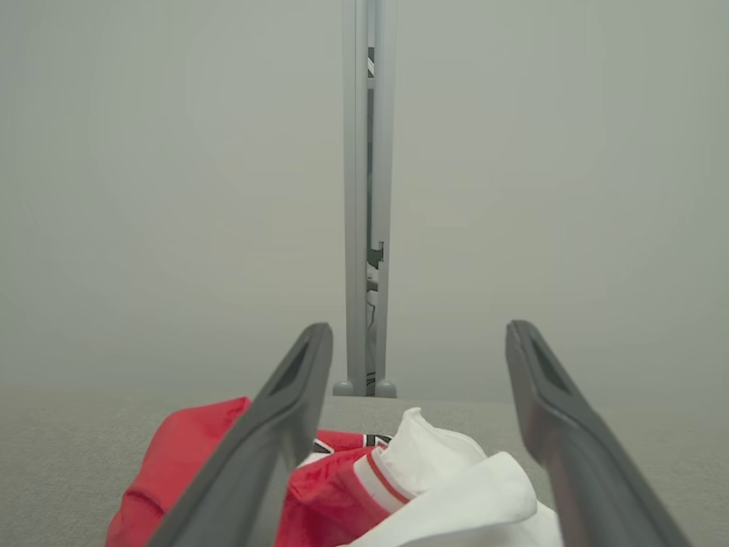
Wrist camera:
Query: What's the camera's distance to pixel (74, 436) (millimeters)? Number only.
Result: 413
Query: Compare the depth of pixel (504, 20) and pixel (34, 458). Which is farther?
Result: pixel (504, 20)
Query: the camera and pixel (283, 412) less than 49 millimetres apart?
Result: Nope
